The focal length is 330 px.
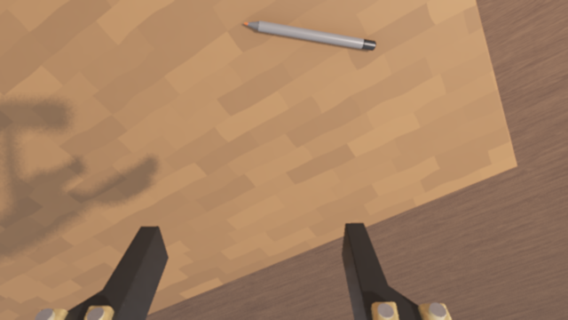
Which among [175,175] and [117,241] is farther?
[117,241]

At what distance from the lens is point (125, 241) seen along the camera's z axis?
0.531m

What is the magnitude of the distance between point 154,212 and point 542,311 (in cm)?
230.0

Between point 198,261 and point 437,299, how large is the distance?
66.14 inches

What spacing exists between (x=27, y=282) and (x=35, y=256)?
85mm

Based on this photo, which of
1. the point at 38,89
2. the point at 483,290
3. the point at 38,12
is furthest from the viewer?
the point at 483,290

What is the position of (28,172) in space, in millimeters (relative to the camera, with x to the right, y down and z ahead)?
(-352, 17, 451)

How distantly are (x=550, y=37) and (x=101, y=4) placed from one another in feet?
4.035

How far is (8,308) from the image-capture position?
2.089ft

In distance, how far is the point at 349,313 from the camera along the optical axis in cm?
186.3

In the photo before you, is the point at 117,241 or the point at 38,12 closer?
the point at 38,12

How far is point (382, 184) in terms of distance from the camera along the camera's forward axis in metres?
0.467

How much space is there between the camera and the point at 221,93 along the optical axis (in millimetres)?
387

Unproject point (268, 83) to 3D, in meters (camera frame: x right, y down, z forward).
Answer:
(-0.018, -0.089, 0.380)

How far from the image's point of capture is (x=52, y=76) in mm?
374

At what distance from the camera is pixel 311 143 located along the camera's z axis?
427 millimetres

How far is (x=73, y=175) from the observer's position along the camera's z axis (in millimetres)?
455

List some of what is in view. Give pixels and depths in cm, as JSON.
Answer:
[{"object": "pen", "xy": [312, 35], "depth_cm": 34.0}]
